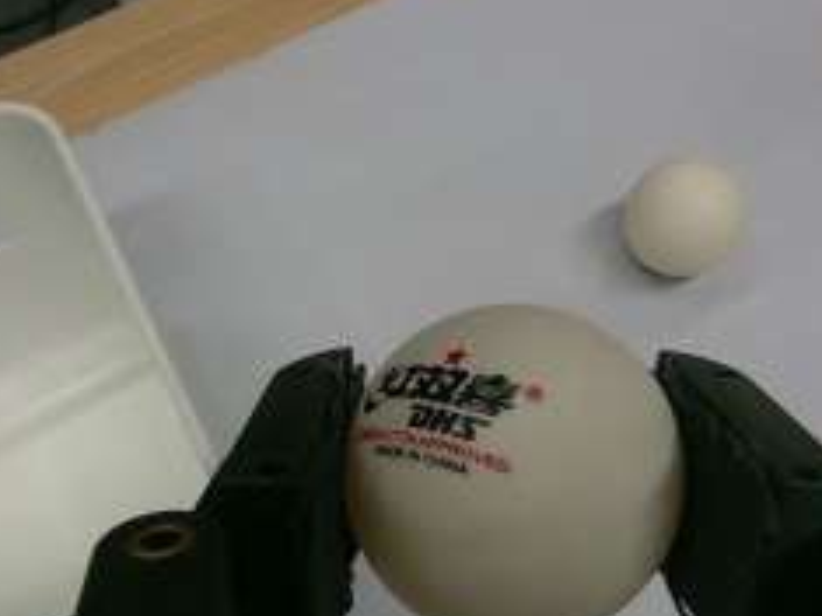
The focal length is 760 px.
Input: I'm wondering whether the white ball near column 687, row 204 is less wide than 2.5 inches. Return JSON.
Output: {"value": true}
